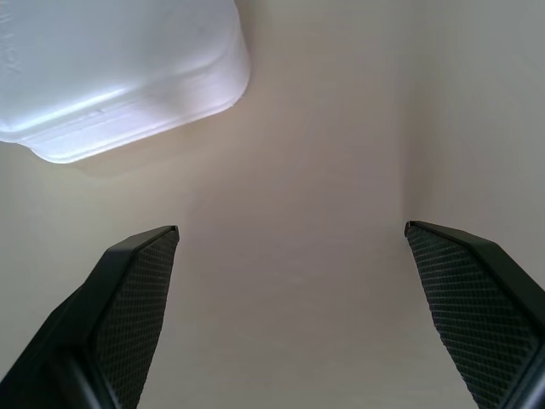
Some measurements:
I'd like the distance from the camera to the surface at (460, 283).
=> Looks like 7.5 centimetres.
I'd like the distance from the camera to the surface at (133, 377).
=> Looks like 6.7 centimetres.
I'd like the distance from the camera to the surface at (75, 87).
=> Looks like 9.7 centimetres.
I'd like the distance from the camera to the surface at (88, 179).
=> Looks like 12.7 centimetres.
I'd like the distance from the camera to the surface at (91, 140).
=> Looks like 11.5 centimetres.
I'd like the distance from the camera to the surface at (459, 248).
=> Looks like 7.4 centimetres.
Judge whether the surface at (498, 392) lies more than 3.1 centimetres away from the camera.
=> Yes
